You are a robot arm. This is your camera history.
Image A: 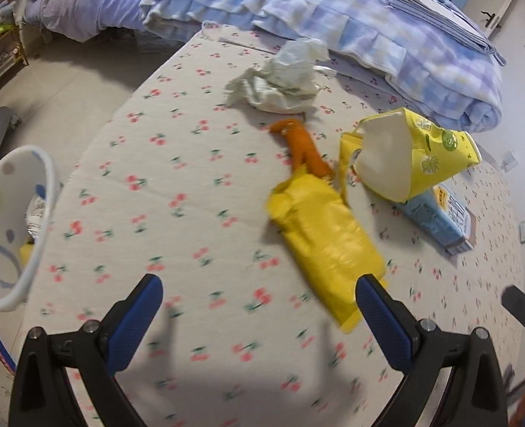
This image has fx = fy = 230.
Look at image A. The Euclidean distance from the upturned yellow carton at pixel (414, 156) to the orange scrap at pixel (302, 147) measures nine centimetres.
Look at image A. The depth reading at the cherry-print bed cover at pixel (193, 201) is seventeen centimetres.
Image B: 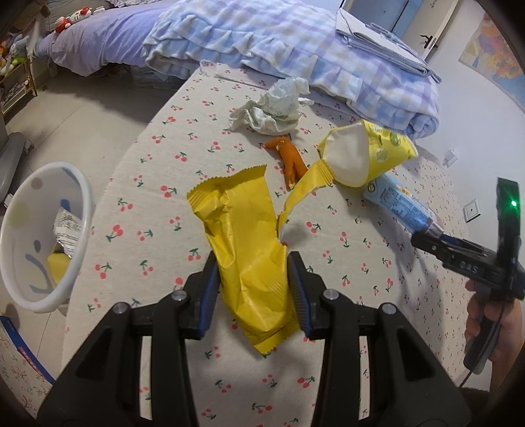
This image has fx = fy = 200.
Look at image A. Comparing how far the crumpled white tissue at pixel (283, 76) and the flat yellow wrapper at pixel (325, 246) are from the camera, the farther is the crumpled white tissue.
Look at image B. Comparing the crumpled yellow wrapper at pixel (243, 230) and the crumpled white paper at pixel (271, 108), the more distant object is the crumpled white paper.
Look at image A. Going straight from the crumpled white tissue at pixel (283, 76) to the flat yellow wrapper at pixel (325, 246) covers fifteen centimetres.
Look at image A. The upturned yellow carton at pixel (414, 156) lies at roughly thirteen centimetres from the camera.
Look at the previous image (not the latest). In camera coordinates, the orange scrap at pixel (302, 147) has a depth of eighteen centimetres.
